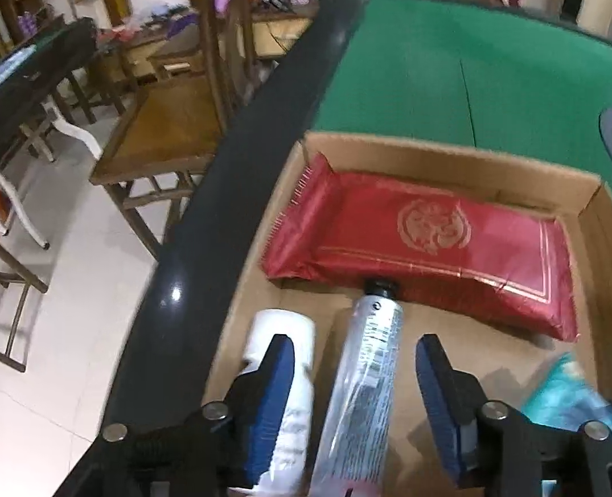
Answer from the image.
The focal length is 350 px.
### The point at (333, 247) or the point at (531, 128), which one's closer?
The closer one is the point at (333, 247).

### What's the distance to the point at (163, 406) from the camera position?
It's 16.5 centimeters away.

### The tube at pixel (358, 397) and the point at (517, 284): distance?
roughly 9.4 centimeters

